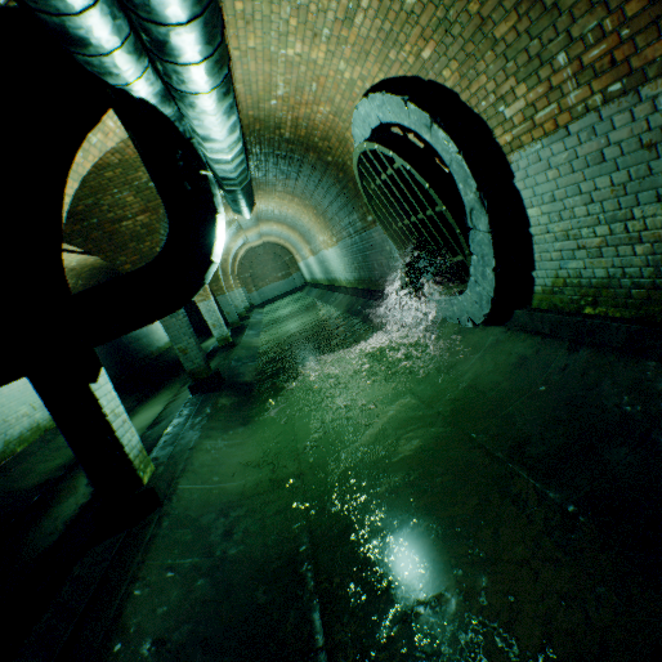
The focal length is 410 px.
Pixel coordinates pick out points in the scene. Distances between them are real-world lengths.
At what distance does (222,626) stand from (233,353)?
10.4 m

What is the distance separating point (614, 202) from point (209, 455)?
527cm

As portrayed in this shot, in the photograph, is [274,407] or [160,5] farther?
[274,407]

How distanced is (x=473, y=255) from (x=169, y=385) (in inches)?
535

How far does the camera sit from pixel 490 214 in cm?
407

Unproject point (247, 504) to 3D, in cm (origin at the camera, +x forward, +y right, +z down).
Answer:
(435, -83, 174)

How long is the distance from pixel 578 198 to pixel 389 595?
3.27 m

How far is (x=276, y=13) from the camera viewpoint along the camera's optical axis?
4202 millimetres

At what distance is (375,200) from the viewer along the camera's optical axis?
659 centimetres

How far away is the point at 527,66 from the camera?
9.84ft

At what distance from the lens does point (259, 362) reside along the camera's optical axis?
1145 centimetres

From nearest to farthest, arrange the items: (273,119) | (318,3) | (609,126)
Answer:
(609,126) < (318,3) < (273,119)

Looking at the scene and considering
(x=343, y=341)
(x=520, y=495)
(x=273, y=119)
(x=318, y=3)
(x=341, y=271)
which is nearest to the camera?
(x=520, y=495)

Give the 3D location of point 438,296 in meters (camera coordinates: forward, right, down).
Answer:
(6.31, 1.69, -0.54)

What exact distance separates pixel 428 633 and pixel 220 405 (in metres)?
5.91

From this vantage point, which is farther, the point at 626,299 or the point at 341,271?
the point at 341,271

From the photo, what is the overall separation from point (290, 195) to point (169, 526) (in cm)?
1108

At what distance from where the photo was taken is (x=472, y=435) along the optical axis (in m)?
3.81

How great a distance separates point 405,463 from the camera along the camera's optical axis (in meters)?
4.11

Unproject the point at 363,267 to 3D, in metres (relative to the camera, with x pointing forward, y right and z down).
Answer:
(11.61, 0.95, -1.84)

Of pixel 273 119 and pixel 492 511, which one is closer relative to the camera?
pixel 492 511

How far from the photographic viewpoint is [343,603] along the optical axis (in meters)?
2.88

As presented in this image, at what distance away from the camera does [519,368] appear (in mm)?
4259
